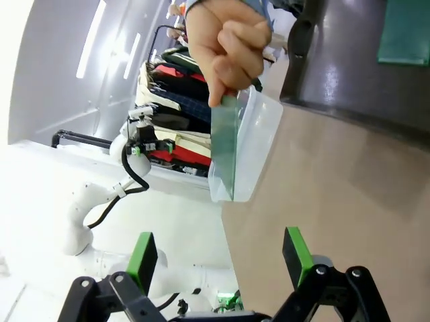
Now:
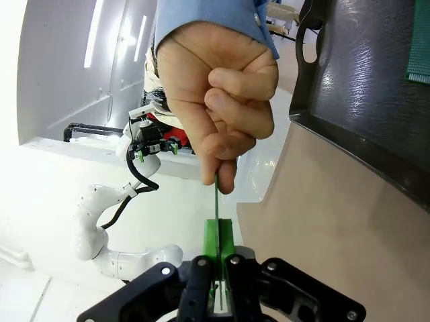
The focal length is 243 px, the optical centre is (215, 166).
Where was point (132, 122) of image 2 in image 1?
[130, 122]
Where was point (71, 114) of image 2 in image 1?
[59, 122]
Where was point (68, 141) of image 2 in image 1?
[55, 147]
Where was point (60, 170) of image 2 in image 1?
[45, 174]
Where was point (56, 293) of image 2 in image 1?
[30, 301]
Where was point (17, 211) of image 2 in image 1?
out of view
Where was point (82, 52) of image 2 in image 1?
[77, 62]
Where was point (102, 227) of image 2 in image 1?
[88, 227]
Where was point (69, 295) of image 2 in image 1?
[43, 304]
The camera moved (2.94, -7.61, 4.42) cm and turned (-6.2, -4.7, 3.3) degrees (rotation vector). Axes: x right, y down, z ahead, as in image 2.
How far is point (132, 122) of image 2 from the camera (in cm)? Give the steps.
Match in image 1: (130, 122)
Lens distortion: too large to triangulate
Depth ≈ 69.7 cm
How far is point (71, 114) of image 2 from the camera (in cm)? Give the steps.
Match in image 1: (59, 122)
Lens distortion: too large to triangulate
Depth ≈ 262.3 cm
